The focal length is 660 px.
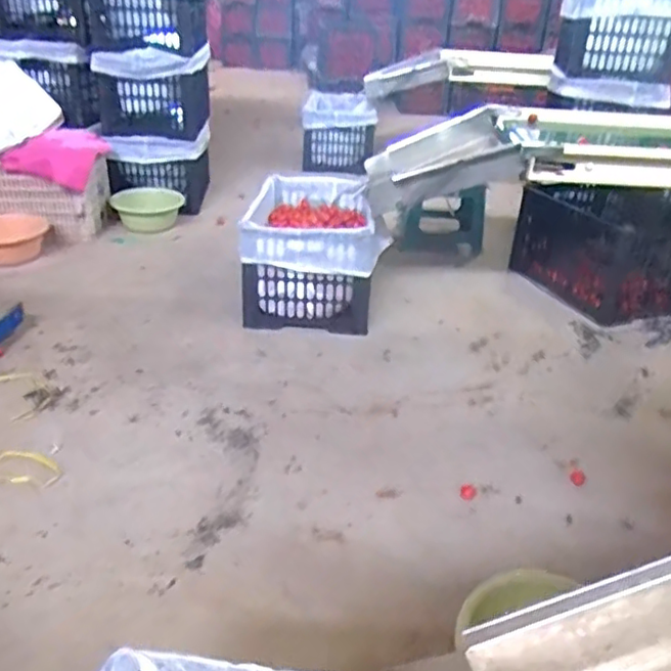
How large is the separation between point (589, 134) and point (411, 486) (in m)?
1.25

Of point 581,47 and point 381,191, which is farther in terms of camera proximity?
point 581,47

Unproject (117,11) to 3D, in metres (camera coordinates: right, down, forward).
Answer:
(-0.709, -1.052, 2.131)

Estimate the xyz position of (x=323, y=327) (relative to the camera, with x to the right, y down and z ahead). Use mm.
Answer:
(-31, -21, 1754)

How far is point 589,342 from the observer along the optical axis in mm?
1692

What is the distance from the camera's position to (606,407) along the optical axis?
1.48 meters

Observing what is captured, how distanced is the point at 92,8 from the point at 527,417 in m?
2.17

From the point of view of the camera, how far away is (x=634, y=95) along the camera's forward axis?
2.16 m

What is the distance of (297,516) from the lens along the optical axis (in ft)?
3.77

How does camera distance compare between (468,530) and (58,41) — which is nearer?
(468,530)

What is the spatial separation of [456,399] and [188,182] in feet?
4.97

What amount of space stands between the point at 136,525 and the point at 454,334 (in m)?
0.96

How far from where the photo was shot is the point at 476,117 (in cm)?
186.2

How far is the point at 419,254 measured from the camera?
2.36 meters

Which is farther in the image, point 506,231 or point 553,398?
point 506,231

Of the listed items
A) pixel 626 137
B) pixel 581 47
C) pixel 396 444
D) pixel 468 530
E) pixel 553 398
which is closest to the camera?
pixel 468 530

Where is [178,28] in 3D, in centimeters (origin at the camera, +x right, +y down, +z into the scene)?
(-56.1, -109.8, 234.4)

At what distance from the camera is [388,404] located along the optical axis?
56.45 inches

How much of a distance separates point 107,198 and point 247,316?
2.894 ft

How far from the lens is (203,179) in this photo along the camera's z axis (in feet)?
8.36

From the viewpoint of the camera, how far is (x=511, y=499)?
47.65 inches

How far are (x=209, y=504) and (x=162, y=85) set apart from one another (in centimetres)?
161.1

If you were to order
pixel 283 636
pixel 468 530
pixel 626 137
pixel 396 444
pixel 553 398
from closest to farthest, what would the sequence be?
pixel 283 636, pixel 468 530, pixel 396 444, pixel 553 398, pixel 626 137
